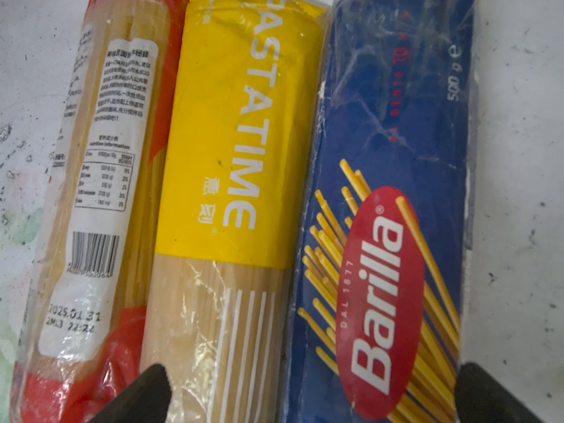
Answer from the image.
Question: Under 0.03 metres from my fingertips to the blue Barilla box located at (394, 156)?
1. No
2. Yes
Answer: 1

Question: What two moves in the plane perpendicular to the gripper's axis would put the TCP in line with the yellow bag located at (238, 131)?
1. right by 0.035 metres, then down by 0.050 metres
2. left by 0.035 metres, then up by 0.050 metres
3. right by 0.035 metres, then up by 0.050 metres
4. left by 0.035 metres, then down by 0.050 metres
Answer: 2

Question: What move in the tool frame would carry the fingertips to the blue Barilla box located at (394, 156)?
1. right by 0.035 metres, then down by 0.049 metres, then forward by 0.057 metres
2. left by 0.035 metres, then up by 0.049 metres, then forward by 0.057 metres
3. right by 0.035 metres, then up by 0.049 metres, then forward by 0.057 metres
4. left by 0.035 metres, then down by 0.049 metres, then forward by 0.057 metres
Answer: 3

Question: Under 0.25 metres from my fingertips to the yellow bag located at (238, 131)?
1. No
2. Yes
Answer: 2

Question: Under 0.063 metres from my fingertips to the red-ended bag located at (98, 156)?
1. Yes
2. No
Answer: 2

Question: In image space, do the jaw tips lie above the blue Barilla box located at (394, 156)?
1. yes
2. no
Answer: 2

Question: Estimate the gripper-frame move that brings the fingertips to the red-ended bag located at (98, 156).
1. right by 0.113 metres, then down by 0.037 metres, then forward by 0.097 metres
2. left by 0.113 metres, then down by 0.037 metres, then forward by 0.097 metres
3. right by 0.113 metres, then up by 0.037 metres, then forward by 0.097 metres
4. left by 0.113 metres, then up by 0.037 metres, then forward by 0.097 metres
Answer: 4

